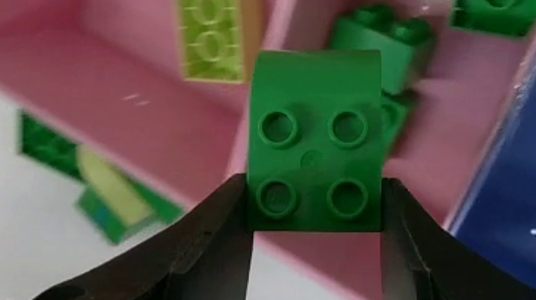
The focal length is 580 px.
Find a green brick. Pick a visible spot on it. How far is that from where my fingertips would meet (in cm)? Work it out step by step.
Where the fingertips would meet: pixel (315, 190), depth ≈ 14.9 cm
Green brick: pixel (315, 134), depth ≈ 13.3 cm
Forward = object depth - fingertip depth = 13.3 - 14.9 = -1.6 cm
Right of the fingertips ≈ 0.1 cm
Down from the fingertips ≈ -1.5 cm
Distance = √(forward² + right² + down²) = √((-1.6)² + 0.1² + (-1.5)²) = 2.2 cm
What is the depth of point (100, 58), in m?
0.283
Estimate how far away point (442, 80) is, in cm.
23.3
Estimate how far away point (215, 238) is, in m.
0.101
